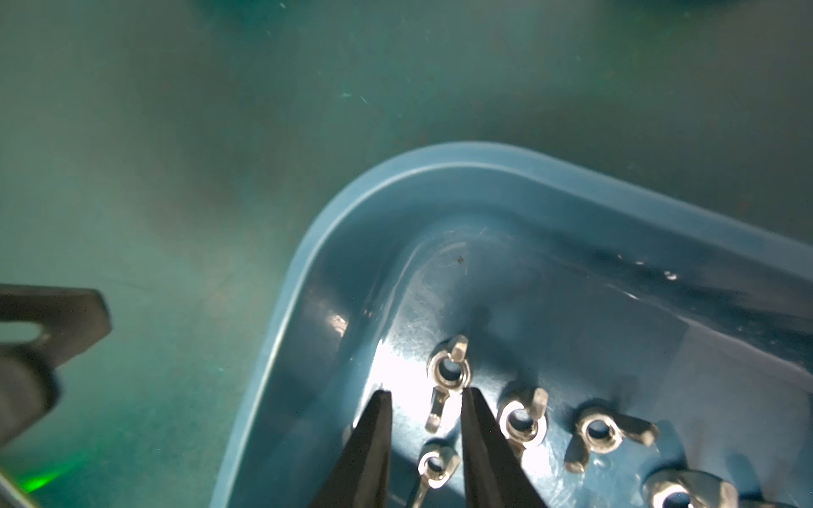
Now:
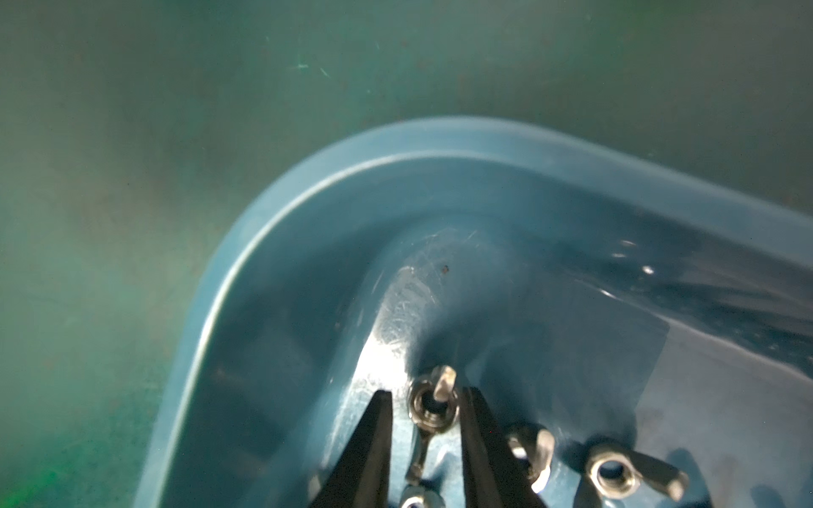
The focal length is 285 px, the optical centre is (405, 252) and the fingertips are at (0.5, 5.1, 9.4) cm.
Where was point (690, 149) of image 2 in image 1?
[664, 163]
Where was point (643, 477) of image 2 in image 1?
[624, 432]
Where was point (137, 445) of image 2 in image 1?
[195, 408]
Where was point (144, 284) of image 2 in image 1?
[207, 272]
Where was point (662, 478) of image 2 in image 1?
[638, 429]
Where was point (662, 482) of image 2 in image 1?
[638, 432]
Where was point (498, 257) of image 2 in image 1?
[505, 249]
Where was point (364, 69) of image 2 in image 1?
[396, 97]
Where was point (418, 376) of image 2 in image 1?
[436, 346]
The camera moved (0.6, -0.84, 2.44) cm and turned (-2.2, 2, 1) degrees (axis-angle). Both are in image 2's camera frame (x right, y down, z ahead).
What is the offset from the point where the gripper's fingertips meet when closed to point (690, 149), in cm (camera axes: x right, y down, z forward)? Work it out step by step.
Same point in image 1: (664, 163)
Lens distortion: small
Without the rotation = (664, 163) rotated by (2.2, -2, -1) degrees = (648, 149)
Parallax in x = 648 - 690 = -42 px
Pixels from centre = 648 - 405 = 243 px
Depth = (focal length * move right - pixels from centre * move ahead) / parallax = (285 * 0.6 - 243 * 2.44) / (-42) = (171 - 592.92) / (-42) = -421.92 / (-42) = 10.0 cm
Right of the camera ≈ 10.0 cm
Down from the camera ≈ -3.4 cm
From the fingertips = (right, down, depth) - fingertips = (10.0, -3.4, 10.0) - (0.5, 5.1, 9.4) = (9.5, -8.5, 0.6) cm
Is that point where the fingertips would close? no
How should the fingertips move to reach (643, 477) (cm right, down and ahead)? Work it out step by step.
Same point in image 1: (624, 432)
Lens distortion: small
Without the rotation = (624, 432) rotated by (2.2, -2, -1) degrees = (607, 409)
Parallax in y = 409 - 477 = -68 px
Pixels from centre = 409 - 252 = 157 px
Depth = (focal length * move down - pixels from centre * move ahead) / parallax = (285 * (-0.84) - 157 * 2.44) / (-68) = (-239.4 - 383.08) / (-68) = -622.48 / (-68) = 9.2 cm
Right of the camera ≈ 7.6 cm
Down from the camera ≈ 6.8 cm
From the fingertips = (right, down, depth) - fingertips = (7.6, 6.8, 9.2) - (0.5, 5.1, 9.4) = (7.1, 1.7, -0.2) cm
Is that point where the fingertips would close? no
